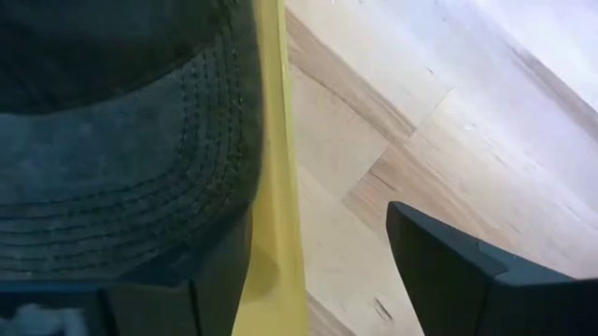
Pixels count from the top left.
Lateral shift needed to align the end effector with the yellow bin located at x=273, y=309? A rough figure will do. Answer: left 2 cm
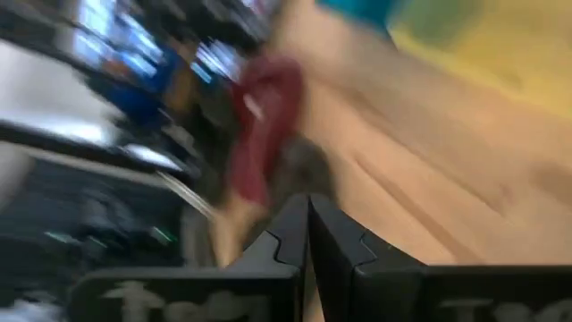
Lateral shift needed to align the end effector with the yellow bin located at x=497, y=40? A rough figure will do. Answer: right 15 cm
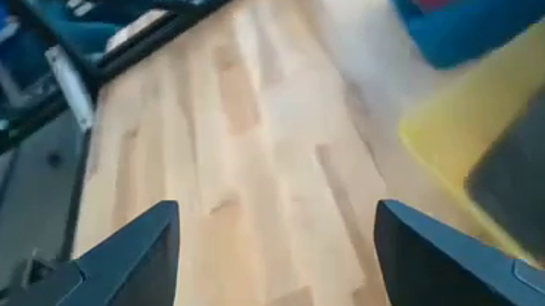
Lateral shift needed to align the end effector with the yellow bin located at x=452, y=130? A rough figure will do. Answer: right 16 cm
